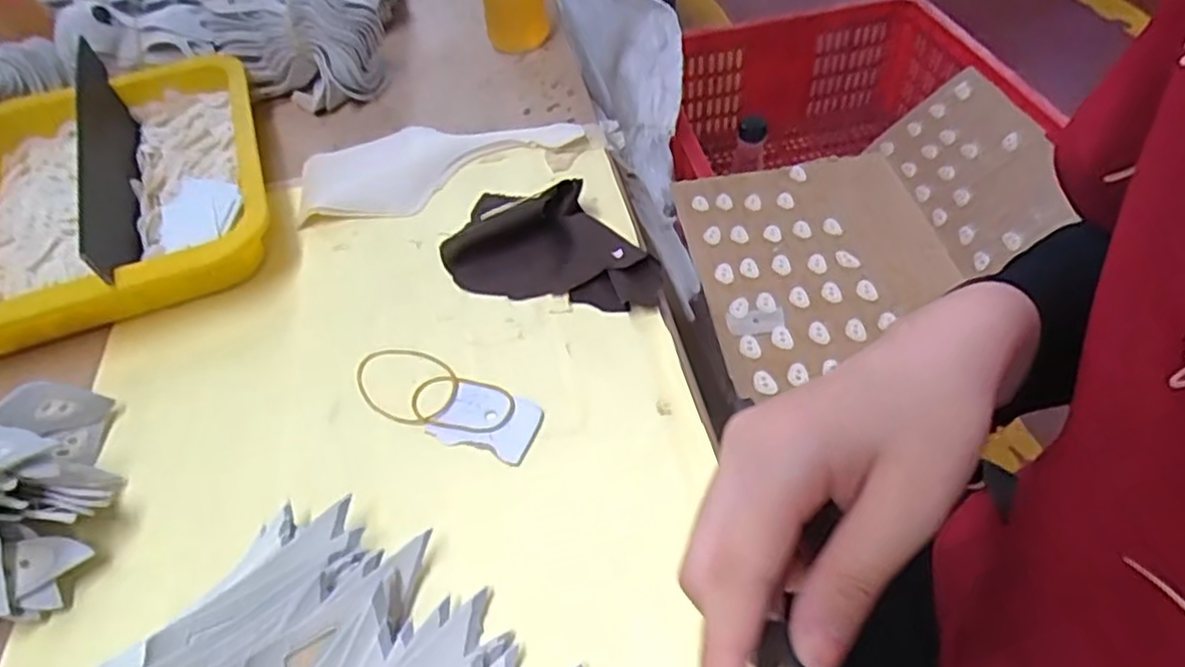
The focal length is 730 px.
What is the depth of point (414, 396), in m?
0.383
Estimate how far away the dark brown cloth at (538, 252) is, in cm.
44.4
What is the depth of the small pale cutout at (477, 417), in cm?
36.8
